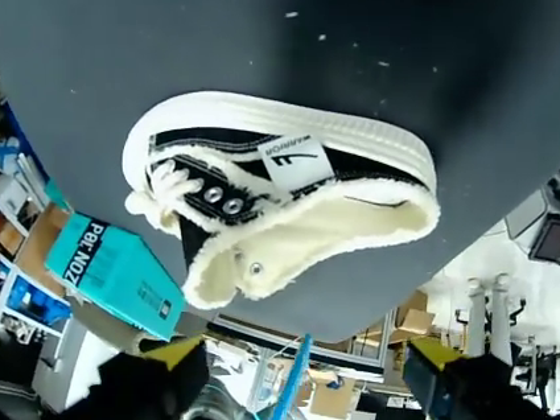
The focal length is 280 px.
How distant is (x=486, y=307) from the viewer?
1.431 metres

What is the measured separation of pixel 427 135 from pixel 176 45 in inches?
7.43

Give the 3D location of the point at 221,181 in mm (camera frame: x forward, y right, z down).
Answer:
(165, -36, -17)

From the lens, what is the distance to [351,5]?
0.118 m

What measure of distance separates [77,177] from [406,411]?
3387 millimetres

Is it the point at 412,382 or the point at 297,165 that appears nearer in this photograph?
the point at 412,382

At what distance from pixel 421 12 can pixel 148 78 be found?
0.204 meters

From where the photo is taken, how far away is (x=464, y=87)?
129 mm

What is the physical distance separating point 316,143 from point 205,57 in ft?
0.339

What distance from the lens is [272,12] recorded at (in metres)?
0.134

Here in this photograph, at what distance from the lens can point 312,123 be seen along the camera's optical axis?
6.82 inches

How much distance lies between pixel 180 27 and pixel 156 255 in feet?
1.570

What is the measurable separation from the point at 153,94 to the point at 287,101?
0.120 m

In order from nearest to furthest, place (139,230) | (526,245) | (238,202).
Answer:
(238,202)
(139,230)
(526,245)

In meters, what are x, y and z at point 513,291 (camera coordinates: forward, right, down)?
(1.436, 1.705, 0.554)

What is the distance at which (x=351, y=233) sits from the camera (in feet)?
0.657

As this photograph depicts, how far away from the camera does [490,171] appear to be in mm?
163

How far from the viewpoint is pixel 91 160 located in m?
0.322

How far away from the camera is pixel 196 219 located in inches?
5.82

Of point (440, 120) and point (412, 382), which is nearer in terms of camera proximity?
point (412, 382)

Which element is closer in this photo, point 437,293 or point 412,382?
point 412,382

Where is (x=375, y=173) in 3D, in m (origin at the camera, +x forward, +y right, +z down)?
(0.153, 0.055, -0.022)

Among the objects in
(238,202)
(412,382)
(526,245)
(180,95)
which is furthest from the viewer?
(526,245)
